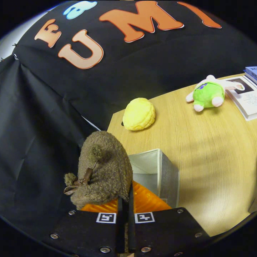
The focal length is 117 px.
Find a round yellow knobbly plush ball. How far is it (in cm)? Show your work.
Position in the image: (139, 114)
Edge pixels: (123, 114), (155, 114)
Size in the image = 155 − 123 = 32 px
Physical size ≈ 14.7 cm
Distance = focal length × physical size / size in the image = 117 × 14.7 / 32 = 53.7 cm
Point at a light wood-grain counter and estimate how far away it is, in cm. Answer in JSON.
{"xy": [215, 149], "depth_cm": 28.9}
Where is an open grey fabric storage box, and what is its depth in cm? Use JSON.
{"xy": [160, 173], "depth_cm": 19.2}
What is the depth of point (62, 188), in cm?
71.5
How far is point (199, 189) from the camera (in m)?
0.253
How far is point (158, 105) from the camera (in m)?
0.598
